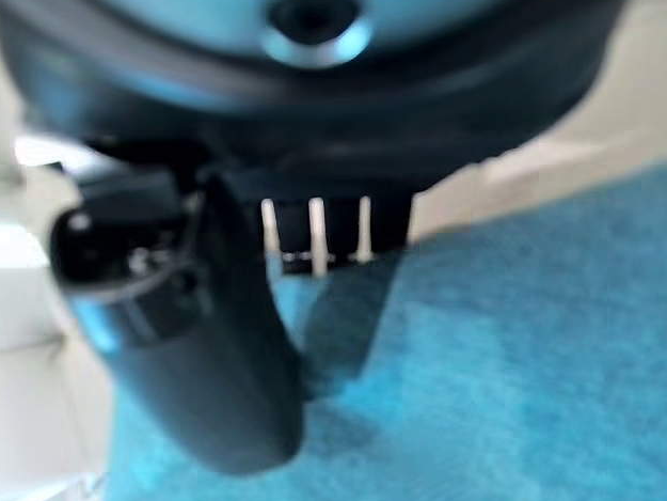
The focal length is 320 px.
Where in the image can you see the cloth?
[506, 368]

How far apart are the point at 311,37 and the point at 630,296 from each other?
0.261 feet

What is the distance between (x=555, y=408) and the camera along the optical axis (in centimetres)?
6.1

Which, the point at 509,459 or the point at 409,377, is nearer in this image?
the point at 509,459

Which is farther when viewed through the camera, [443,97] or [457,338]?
[457,338]

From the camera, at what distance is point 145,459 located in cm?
11.5

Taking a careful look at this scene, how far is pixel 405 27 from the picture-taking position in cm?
4.4

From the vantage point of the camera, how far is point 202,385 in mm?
67

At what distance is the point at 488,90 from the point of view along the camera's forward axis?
50 millimetres

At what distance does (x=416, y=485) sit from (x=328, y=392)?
4.1 centimetres

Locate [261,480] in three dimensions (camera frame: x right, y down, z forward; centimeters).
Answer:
(-2.3, 7.3, 10.0)

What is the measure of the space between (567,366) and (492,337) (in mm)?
18

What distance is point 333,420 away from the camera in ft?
0.323

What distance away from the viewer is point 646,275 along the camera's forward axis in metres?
0.068

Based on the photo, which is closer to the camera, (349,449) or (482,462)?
(482,462)

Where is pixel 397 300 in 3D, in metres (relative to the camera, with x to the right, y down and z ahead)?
(0.020, 0.016, 0.102)

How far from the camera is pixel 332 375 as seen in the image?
4.02 inches

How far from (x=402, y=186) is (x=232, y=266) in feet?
0.137
